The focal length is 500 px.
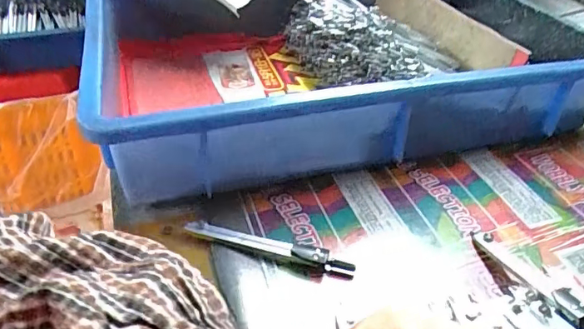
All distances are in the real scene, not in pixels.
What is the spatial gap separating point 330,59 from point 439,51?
0.10 metres

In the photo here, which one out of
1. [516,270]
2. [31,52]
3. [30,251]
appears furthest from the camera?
[31,52]

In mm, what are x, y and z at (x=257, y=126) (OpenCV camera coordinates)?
(-23, -25, 334)

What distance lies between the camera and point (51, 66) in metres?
0.90

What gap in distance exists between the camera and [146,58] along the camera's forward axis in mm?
547

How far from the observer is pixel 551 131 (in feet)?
1.38

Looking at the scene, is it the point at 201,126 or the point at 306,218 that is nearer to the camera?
the point at 201,126

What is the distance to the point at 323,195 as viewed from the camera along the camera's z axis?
380 mm

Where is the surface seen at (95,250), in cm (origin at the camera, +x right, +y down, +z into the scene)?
(-8.7, 3.8, 23.0)

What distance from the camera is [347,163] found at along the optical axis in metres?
0.39

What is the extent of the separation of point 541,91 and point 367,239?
0.19m

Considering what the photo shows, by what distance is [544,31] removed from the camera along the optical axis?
47.8 centimetres

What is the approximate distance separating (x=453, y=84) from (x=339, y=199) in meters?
0.12

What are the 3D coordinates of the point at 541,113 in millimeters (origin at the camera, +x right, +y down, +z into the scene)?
(207, -42, 407)

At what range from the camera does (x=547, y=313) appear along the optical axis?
0.873ft

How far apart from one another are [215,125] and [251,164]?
52 mm

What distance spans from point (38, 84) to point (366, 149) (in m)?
0.72

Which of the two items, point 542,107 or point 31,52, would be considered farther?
point 31,52

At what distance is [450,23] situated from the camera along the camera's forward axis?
47.3 cm

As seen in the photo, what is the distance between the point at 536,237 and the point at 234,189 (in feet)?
0.71

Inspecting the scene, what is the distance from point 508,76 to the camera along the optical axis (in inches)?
14.49

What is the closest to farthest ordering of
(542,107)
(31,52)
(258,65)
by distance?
(542,107) < (258,65) < (31,52)

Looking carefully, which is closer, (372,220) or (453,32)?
(372,220)
